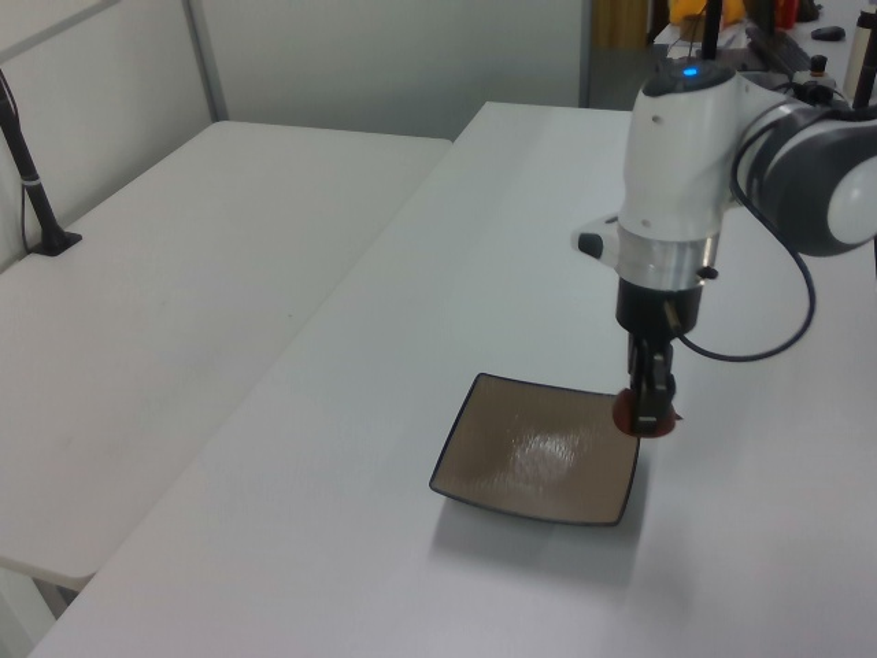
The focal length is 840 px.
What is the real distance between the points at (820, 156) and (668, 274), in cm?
15.4
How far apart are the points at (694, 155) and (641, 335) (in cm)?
17.6
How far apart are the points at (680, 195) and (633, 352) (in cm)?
17.3
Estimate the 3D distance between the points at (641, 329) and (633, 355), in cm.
4.0
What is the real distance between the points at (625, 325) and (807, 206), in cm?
20.1
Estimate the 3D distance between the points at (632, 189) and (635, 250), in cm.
5.2
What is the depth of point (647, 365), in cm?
77.4
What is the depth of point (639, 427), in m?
0.833
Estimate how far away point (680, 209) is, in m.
0.689
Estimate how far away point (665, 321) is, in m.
0.750
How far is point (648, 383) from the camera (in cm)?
76.0
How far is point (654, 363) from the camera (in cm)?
77.0
